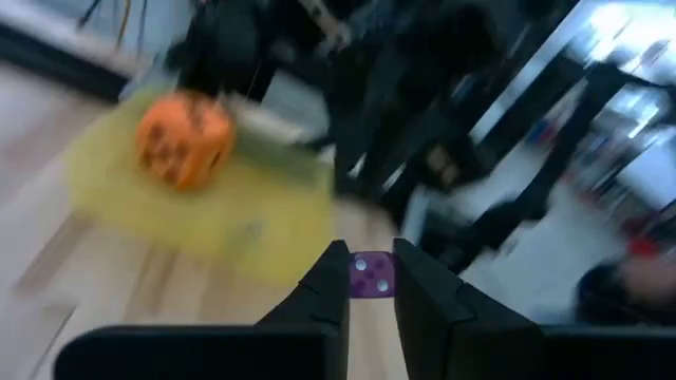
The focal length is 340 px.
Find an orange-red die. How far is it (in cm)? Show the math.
Location: (186, 137)
Edge pixels: (146, 112), (223, 163)
Size in the image = sqrt((223 - 146)^2 + (163 - 112)^2) = 92 px
Physical size: about 9.9 cm
Depth = focal length * physical size / size in the image = 340 * 9.9 / 92 = 36.6 cm
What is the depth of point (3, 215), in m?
0.282
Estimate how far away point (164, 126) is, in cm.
35.9
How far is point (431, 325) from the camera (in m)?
0.069
